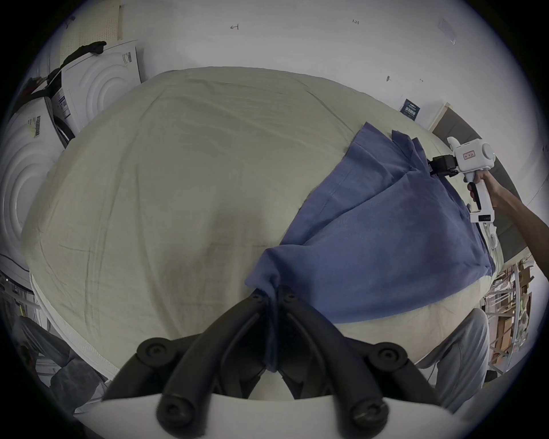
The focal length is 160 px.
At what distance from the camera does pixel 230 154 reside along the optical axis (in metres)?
0.184

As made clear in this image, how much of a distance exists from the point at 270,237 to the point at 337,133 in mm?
236

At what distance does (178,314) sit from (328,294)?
4.83 inches

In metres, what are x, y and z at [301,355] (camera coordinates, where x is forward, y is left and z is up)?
(0.061, -0.013, -0.067)

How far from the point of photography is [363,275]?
0.136 m

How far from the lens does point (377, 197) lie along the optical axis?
0.179 m

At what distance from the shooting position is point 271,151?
195 millimetres

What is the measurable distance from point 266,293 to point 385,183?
0.217m

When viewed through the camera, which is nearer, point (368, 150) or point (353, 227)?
point (353, 227)

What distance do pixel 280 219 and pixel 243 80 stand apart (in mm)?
494

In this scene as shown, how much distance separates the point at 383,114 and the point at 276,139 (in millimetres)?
583

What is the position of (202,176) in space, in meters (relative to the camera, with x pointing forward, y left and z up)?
(0.163, 0.080, 0.049)

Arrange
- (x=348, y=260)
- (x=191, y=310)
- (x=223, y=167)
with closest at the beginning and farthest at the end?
1. (x=191, y=310)
2. (x=348, y=260)
3. (x=223, y=167)

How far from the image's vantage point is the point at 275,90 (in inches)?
13.41

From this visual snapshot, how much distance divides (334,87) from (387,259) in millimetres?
734

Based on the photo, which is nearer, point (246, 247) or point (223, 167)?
point (246, 247)

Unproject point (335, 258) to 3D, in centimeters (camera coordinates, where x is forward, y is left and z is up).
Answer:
(13.2, -5.2, -3.3)

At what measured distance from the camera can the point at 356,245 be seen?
14.4cm

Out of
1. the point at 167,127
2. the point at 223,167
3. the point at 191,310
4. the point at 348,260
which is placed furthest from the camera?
the point at 167,127

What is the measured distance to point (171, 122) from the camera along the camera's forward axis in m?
0.213

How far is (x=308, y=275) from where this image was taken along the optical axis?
0.121m

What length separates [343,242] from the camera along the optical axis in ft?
0.462

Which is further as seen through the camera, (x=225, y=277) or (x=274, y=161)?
(x=274, y=161)
